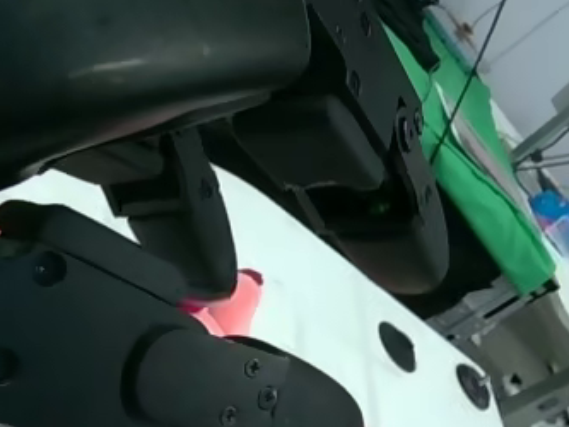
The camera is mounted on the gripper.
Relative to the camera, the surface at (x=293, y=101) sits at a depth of twelve centimetres.
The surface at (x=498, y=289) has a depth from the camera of one hundred nine centimetres.
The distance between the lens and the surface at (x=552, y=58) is two hundred five centimetres.
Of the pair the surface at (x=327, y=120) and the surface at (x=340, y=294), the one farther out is the surface at (x=340, y=294).
